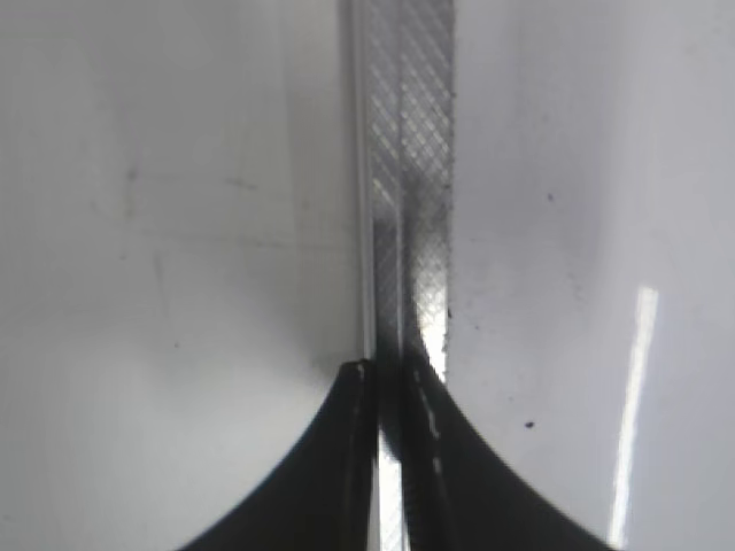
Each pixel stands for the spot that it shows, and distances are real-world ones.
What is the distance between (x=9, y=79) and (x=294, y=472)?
81mm

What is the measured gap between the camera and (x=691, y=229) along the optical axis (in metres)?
0.120

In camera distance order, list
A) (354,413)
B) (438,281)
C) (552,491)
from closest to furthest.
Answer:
1. (354,413)
2. (438,281)
3. (552,491)

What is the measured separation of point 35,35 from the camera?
96 mm

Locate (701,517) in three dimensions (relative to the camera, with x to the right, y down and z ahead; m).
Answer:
(0.086, 0.067, 0.147)

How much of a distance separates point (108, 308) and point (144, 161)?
3.1 cm

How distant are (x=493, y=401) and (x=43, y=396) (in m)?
0.095

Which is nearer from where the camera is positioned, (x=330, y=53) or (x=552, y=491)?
(x=330, y=53)

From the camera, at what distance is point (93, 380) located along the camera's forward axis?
4.61 inches

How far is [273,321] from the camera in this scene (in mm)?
119

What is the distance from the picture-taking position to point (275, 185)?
110 mm

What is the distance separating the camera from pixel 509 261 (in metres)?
0.115

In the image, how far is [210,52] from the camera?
0.101 m

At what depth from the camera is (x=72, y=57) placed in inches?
3.86

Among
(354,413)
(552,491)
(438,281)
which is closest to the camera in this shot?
(354,413)

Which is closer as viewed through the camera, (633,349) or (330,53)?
(330,53)

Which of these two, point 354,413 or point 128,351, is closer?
point 354,413

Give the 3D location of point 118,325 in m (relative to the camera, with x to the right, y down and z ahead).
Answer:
(-0.050, 0.014, 0.114)

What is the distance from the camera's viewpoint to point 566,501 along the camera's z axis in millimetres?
139

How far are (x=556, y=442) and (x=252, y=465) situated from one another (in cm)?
7.0

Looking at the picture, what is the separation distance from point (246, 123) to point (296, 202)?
0.018 metres

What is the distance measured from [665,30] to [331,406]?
92mm

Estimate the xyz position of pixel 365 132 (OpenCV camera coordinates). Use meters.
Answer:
(0.000, -0.023, 0.105)
